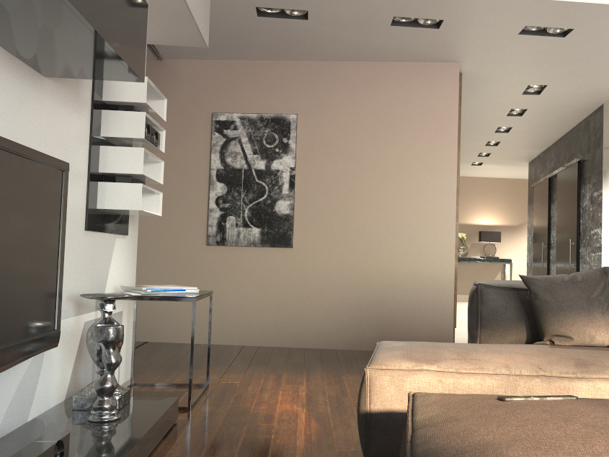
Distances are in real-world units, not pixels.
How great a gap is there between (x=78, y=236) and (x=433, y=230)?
3.13m

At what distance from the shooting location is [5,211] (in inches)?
80.0

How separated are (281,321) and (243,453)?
117 inches

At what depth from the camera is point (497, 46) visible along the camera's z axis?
4910 millimetres

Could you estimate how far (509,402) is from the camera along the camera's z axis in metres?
1.58

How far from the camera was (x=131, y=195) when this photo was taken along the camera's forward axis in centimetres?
327

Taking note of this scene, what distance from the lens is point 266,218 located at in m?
5.55

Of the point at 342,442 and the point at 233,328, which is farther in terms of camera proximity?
the point at 233,328

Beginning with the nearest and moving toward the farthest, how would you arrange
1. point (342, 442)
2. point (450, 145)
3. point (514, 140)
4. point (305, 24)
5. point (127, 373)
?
point (342, 442)
point (127, 373)
point (305, 24)
point (450, 145)
point (514, 140)

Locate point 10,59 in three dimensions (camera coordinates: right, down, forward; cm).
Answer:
(-102, -59, 233)

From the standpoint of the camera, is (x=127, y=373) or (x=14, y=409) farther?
(x=127, y=373)

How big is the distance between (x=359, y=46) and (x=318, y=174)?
1137mm

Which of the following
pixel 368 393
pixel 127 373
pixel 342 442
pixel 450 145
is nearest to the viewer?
pixel 368 393

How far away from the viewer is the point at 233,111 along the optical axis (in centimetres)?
568

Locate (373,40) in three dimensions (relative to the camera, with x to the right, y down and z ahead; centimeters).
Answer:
(55, -148, 495)

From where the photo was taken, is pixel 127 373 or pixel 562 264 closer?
pixel 127 373

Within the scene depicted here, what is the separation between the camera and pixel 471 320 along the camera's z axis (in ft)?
10.1

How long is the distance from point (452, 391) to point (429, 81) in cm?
369

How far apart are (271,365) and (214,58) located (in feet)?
9.08

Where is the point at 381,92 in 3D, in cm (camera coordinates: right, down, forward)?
(67, -118, 547)

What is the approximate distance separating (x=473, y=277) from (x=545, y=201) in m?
3.78

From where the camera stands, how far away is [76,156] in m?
2.99

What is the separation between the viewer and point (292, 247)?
5.52 metres
